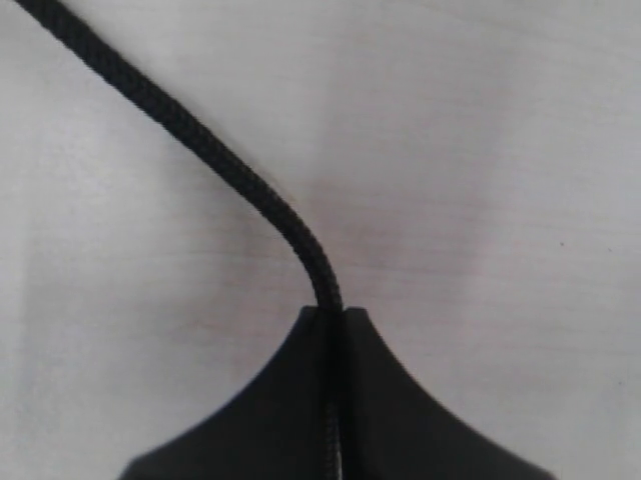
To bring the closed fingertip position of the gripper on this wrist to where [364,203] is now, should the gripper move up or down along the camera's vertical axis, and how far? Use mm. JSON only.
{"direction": "up", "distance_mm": 38}

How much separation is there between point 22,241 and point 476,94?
12.2 cm

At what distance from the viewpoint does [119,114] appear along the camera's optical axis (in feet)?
0.395

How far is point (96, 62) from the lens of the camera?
116mm

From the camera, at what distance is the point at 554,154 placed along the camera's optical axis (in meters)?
0.141

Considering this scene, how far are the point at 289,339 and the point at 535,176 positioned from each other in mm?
88

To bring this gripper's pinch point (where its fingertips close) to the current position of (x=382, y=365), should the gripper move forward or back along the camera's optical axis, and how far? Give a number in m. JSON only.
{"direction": "back", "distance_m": 0.031}

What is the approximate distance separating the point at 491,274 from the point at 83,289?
11.2 centimetres

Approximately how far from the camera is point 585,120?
0.460 ft

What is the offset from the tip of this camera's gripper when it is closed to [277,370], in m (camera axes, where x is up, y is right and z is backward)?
(0.008, -0.009, 0.035)

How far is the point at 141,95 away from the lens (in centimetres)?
11.8

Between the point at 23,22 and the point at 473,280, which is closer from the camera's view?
the point at 23,22

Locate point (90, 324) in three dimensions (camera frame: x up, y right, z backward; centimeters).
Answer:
(-2.7, -6.0, -12.9)

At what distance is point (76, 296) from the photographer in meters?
0.127

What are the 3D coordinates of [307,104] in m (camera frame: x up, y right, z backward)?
(0.030, -0.003, -0.127)

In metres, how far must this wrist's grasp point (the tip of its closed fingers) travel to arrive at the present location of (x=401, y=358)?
0.035

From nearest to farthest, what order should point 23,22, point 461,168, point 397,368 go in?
point 397,368, point 23,22, point 461,168

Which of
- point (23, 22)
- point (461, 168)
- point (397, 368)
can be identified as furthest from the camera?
point (461, 168)

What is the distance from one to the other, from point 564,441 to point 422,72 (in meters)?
0.127

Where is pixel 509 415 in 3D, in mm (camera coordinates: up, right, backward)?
(-61, 59, -156)

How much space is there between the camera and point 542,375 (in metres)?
0.155

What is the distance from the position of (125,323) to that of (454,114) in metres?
0.104

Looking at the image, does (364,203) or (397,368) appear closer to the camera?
(397,368)

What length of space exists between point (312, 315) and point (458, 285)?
0.054 meters

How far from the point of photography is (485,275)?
14.5 centimetres

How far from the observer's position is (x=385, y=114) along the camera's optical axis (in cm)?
13.1
